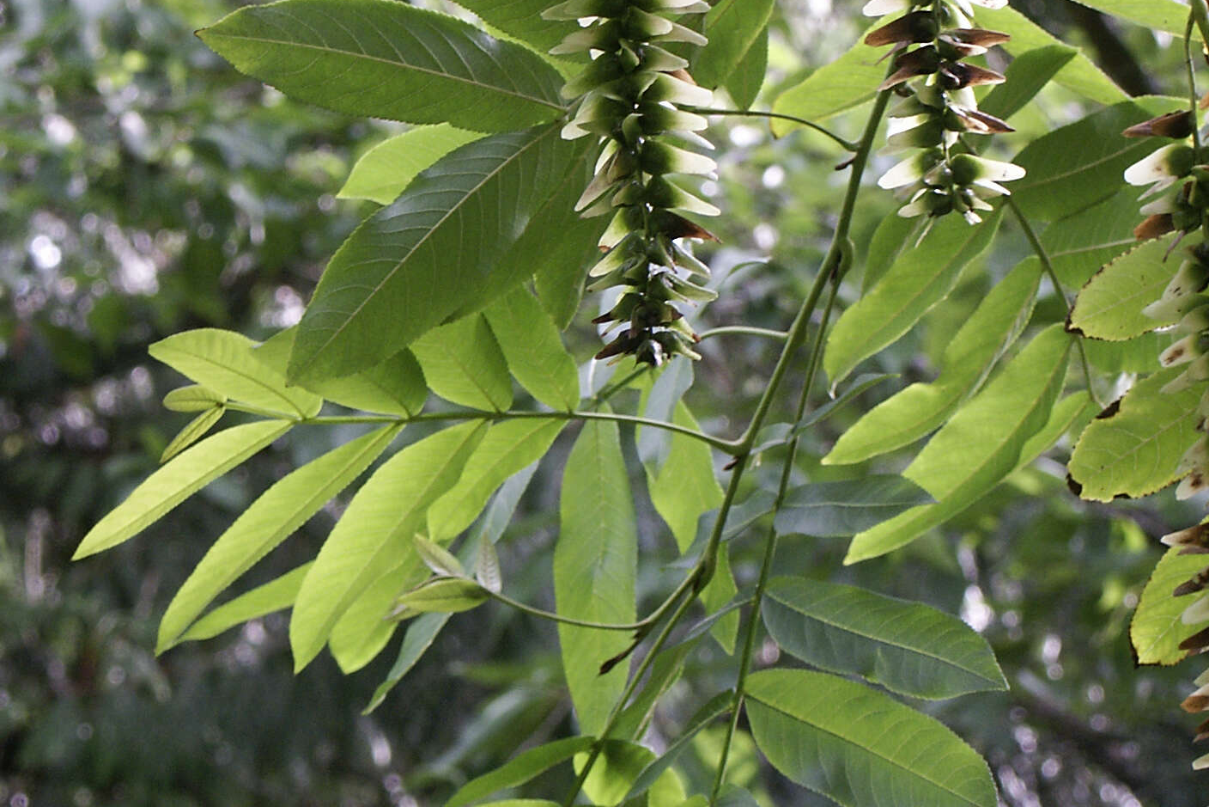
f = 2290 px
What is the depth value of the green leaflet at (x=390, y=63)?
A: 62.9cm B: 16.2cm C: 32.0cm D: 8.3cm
A
